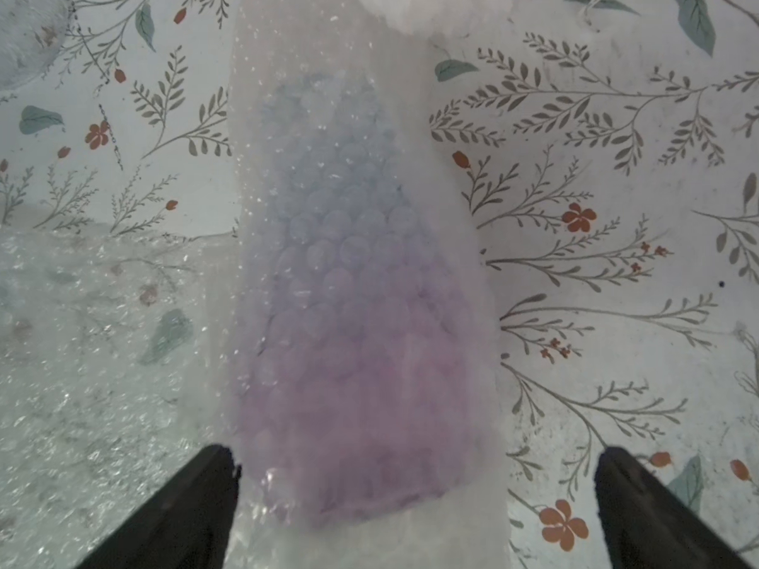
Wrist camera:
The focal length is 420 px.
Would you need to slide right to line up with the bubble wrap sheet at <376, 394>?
No

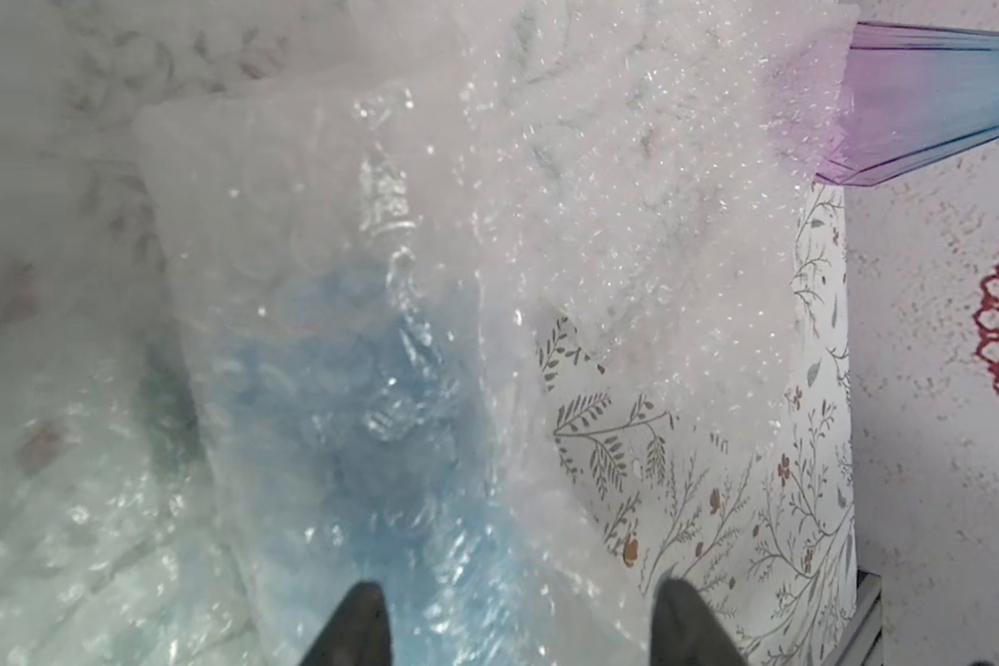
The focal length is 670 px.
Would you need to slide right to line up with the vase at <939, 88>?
Yes

